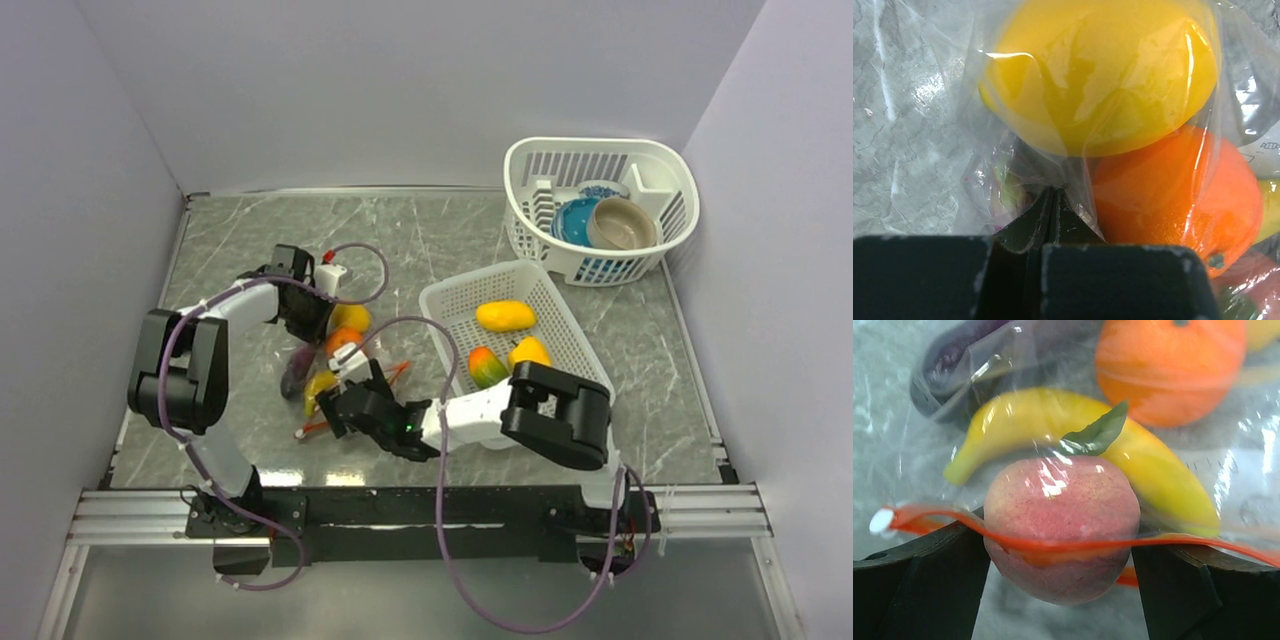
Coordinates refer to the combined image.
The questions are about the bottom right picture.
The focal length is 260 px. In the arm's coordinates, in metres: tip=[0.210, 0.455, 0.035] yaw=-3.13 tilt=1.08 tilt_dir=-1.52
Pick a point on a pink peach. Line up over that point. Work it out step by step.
Pink peach: pixel (1060, 513)
Spot straight below the gripper: (1062, 511)
Offset right in the picture ≈ 0.005 m
Offset up in the picture ≈ -0.005 m
Picture right, in the arm's axes = (cos(yaw), sin(yaw)) = (cos(-3.13), sin(-3.13)) = (-1.000, -0.012)
Picture up, in the arm's axes = (-sin(yaw), cos(yaw)) = (0.012, -1.000)
Move = offset right × picture right + offset up × picture up = 0.005 × (-1.000, -0.012) + (-0.005) × (0.012, -1.000) = (-0.005, 0.005) m
New position = tip + move = (0.210, 0.455) + (-0.005, 0.005) = (0.205, 0.460) m
Length of the move = √((-0.005)² + 0.005²) = 0.007 m
Lined up before moving (within 0.02 m)? 0.007 < 0.02, so yes
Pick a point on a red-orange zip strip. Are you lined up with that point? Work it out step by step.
Red-orange zip strip: pixel (1201, 539)
Spot straight below the gripper: (1062, 511)
Offset right in the picture ≈ 0.056 m
Offset up in the picture ≈ -0.015 m
Picture right, in the arm's axes = (cos(yaw), sin(yaw)) = (cos(-3.13), sin(-3.13)) = (-1.000, -0.012)
Picture up, in the arm's axes = (-sin(yaw), cos(yaw)) = (0.012, -1.000)
Move = offset right × picture right + offset up × picture up = 0.056 × (-1.000, -0.012) + (-0.015) × (0.012, -1.000) = (-0.056, 0.014) m
New position = tip + move = (0.210, 0.455) + (-0.056, 0.014) = (0.154, 0.469) m
Length of the move = √((-0.056)² + 0.014²) = 0.058 m
Lined up (within 0.02 m)? 0.058 ≥ 0.02, so no
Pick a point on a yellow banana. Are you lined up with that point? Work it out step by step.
Yellow banana: pixel (1133, 456)
Spot straight below the gripper: (1062, 511)
Offset right in the picture ≈ 0.038 m
Offset up in the picture ≈ 0.027 m
Picture right, in the arm's axes = (cos(yaw), sin(yaw)) = (cos(-3.13), sin(-3.13)) = (-1.000, -0.012)
Picture up, in the arm's axes = (-sin(yaw), cos(yaw)) = (0.012, -1.000)
Move = offset right × picture right + offset up × picture up = 0.038 × (-1.000, -0.012) + 0.027 × (0.012, -1.000) = (-0.038, -0.027) m
New position = tip + move = (0.210, 0.455) + (-0.038, -0.027) = (0.172, 0.428) m
Length of the move = √((-0.038)² + (-0.027)²) = 0.047 m
Lined up (within 0.02 m)? 0.047 ≥ 0.02, so no
